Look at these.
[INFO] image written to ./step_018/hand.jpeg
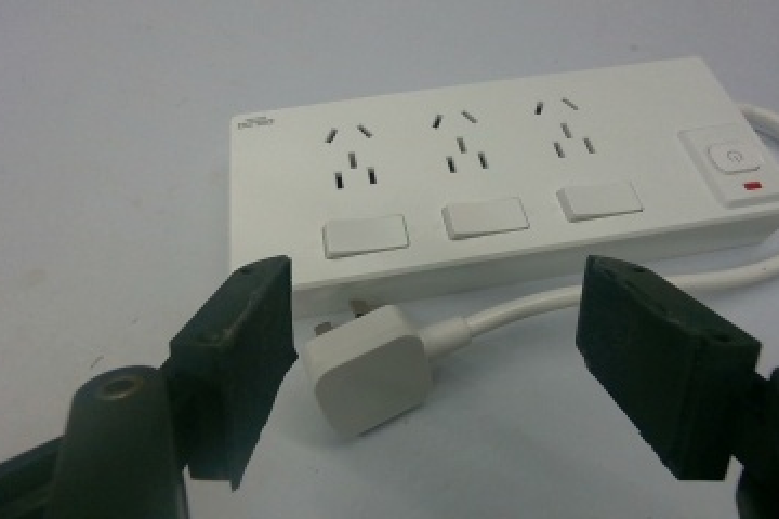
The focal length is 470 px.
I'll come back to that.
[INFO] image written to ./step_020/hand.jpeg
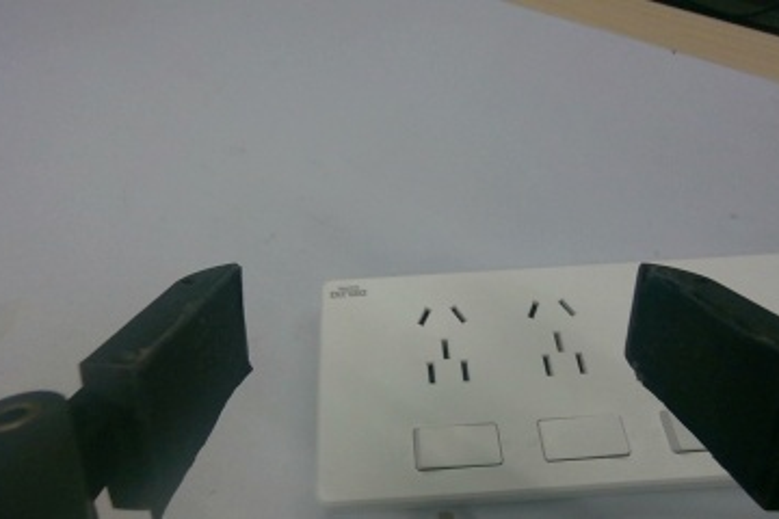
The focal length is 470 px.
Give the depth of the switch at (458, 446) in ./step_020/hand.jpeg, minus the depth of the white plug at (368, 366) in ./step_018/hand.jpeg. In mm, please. 24 millimeters
